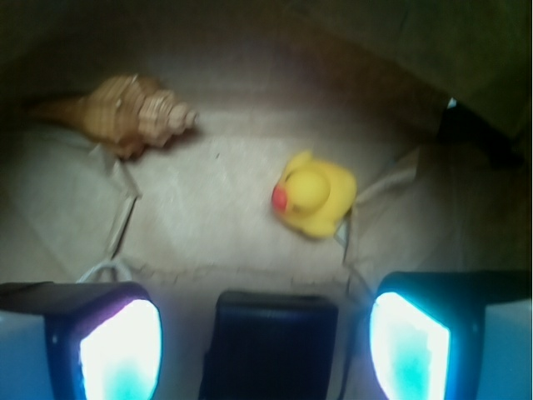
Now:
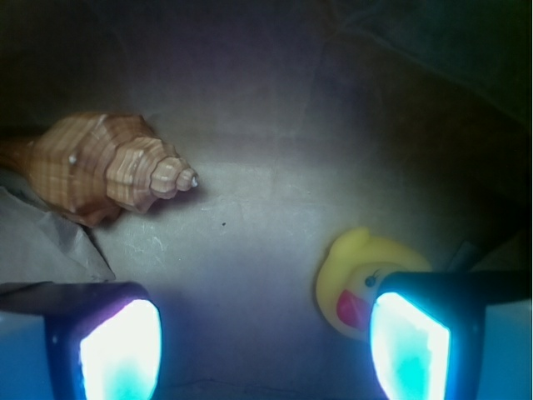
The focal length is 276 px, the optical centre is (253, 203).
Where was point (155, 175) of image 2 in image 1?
[170, 115]
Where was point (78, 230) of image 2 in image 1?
[116, 161]
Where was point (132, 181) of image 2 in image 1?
[156, 119]
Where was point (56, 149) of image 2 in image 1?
[106, 98]
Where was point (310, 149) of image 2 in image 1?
[276, 99]
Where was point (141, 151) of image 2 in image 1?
[161, 98]
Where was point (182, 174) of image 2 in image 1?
[188, 115]
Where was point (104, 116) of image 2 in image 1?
[136, 75]
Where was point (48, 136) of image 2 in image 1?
[98, 91]
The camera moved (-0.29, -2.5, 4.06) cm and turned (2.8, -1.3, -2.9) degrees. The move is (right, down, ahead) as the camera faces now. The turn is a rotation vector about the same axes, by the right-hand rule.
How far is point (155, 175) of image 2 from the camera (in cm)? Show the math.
Match in image 1: (170, 115)
Lens distortion: small
With the camera's turn undone = (170, 115) rotated by (-2.8, 1.3, 2.9) degrees = (182, 126)
Disparity in y = 126 - 175 = -49 px
Pixels from centre = 126 - 203 = -77 px
Depth = (focal length * move down - pixels from centre * move ahead) / disparity = (276 * (-2.5) - (-77) * 4.06) / (-49) = (-690 - (-312.62)) / (-49) = -377.38 / (-49) = 7.7 cm
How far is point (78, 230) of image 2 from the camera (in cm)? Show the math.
Match in image 1: (116, 161)
Lens distortion: small
With the camera's turn undone = (116, 161) rotated by (-2.8, 1.3, 2.9) degrees = (127, 168)
Disparity in y = 168 - 230 = -62 px
Pixels from centre = 168 - 203 = -35 px
Depth = (focal length * move down - pixels from centre * move ahead) / disparity = (276 * (-2.5) - (-35) * 4.06) / (-62) = (-690 - (-142.1)) / (-62) = -547.9 / (-62) = 8.8 cm
